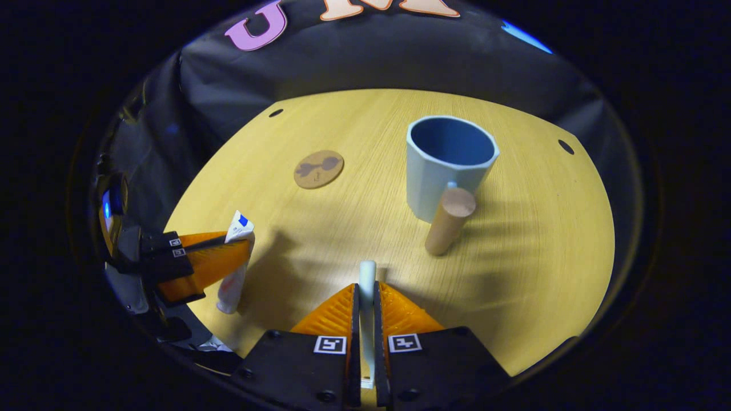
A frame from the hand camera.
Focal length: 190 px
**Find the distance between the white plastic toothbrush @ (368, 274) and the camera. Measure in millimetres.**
133 mm

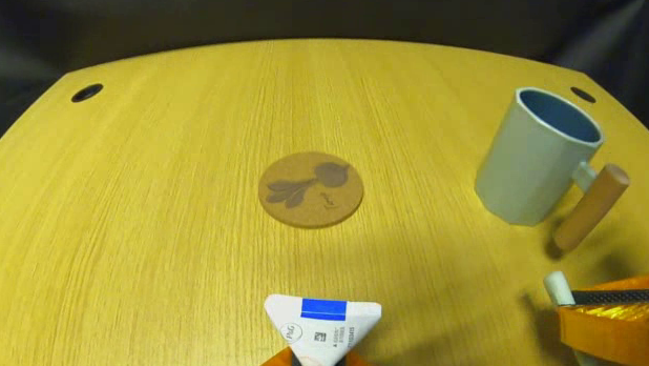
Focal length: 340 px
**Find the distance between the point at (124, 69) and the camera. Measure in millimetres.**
458 mm

